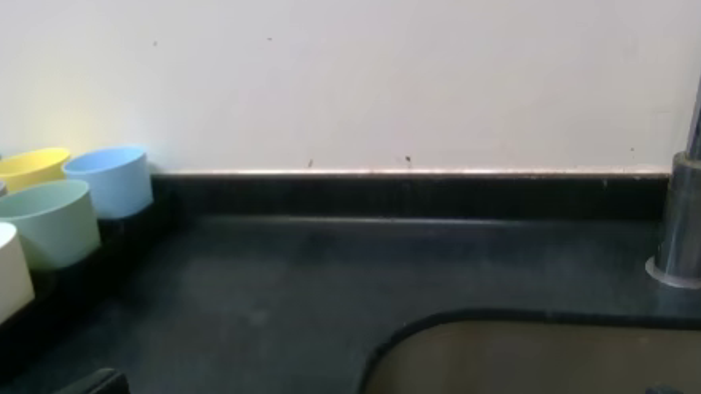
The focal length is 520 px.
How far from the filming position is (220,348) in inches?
14.43

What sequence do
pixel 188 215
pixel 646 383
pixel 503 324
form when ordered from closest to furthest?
pixel 646 383, pixel 503 324, pixel 188 215

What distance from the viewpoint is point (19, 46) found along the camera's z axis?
0.574 m

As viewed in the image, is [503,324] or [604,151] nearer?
[503,324]

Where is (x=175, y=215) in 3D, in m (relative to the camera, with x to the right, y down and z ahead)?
(-0.184, 0.020, 0.566)

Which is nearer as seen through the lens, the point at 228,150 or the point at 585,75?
the point at 585,75

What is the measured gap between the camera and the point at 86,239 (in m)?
0.443

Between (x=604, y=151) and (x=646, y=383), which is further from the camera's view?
(x=604, y=151)

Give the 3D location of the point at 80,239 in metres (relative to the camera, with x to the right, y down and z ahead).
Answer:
(-0.219, 0.035, 0.438)

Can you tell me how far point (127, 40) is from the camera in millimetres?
540

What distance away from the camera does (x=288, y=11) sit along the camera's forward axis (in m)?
0.488

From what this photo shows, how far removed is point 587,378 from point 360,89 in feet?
1.048

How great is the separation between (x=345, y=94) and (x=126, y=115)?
243 millimetres

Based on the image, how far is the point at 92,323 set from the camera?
0.415 meters

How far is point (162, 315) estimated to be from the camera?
0.413 metres

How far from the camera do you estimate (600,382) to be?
0.305m

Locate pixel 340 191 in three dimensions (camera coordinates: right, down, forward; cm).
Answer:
(-0.8, -0.5, 52.3)

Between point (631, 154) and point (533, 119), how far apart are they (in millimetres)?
95

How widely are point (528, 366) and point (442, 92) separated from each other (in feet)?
0.857

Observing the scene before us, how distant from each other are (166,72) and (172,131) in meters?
0.062

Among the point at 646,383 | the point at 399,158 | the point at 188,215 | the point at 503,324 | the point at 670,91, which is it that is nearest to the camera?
the point at 646,383

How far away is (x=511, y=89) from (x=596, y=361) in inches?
9.85

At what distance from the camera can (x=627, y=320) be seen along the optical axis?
0.337 meters
